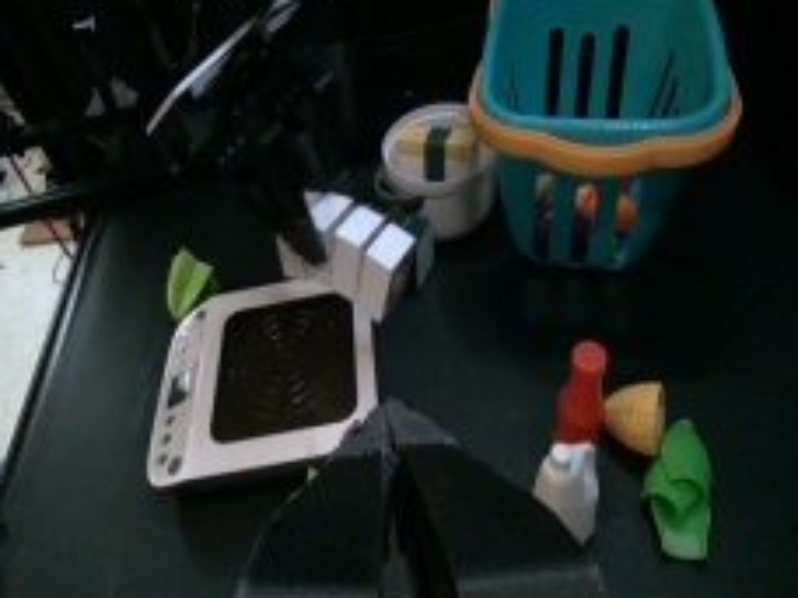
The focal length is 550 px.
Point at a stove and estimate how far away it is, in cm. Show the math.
Pixel: (267, 379)
Edges: (158, 391), (374, 369)
Apparent size = √((374 - 158)² + (391 - 369)²) = 217 px
Actual size ≈ 16.6 cm
Distance = focal length × actual size / apparent size = 550 × 16.6 / 217 = 42.1 cm
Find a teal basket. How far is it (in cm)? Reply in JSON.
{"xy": [621, 99], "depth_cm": 55.5}
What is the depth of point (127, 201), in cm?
64.9
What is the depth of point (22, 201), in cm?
60.2
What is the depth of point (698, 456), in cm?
34.2
